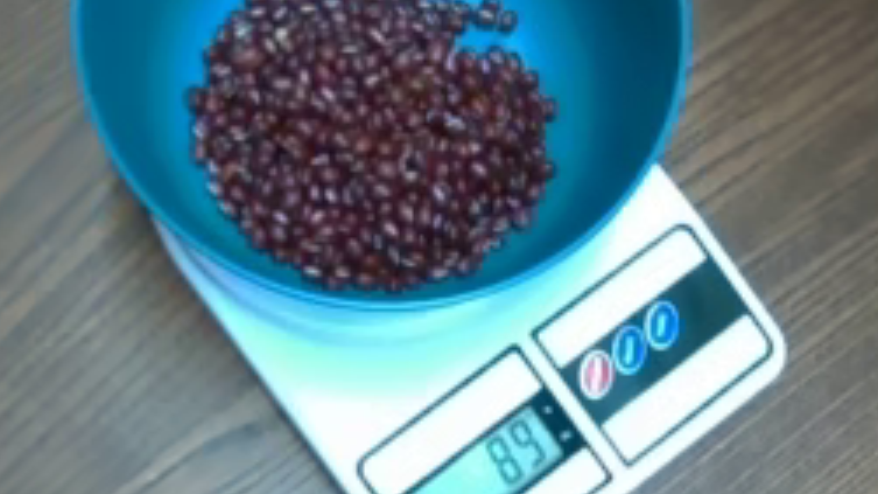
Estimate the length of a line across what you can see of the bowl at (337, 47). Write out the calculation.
Actual size ≈ 16.7 cm
Endpoints: (75, 47), (687, 47)
Size in the image = 687 - 75 = 612 px
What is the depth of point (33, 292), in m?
0.391
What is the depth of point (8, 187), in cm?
39.7
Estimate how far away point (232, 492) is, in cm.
38.5
